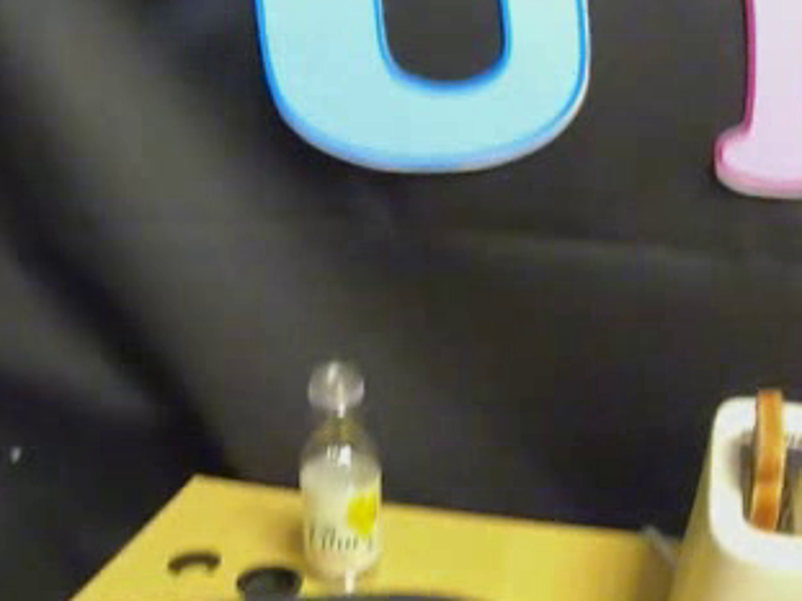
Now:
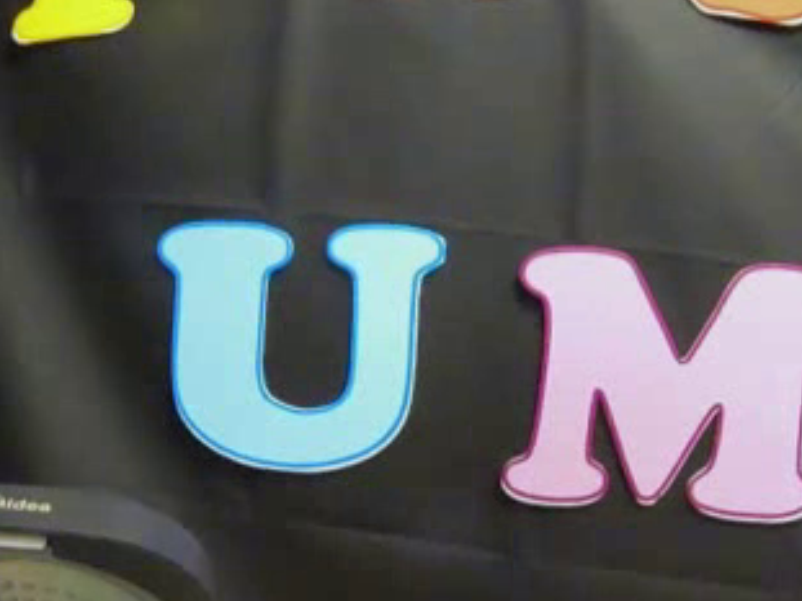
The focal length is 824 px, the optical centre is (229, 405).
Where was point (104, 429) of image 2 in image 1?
[184, 151]
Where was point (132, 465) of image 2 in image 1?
[228, 191]
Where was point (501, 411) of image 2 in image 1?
[701, 81]
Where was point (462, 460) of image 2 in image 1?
[659, 143]
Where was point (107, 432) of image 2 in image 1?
[188, 154]
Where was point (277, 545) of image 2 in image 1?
[434, 268]
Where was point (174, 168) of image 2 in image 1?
out of view
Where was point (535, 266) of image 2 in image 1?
out of view
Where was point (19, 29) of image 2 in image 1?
out of view
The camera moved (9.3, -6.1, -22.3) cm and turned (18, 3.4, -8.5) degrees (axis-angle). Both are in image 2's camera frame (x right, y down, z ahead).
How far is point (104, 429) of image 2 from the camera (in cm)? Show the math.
In image 1: (184, 151)
Lens distortion: too large to triangulate
Estimated depth ≈ 101.9 cm
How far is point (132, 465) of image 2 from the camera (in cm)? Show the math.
In image 1: (228, 191)
Lens distortion: too large to triangulate
Estimated depth ≈ 100.7 cm
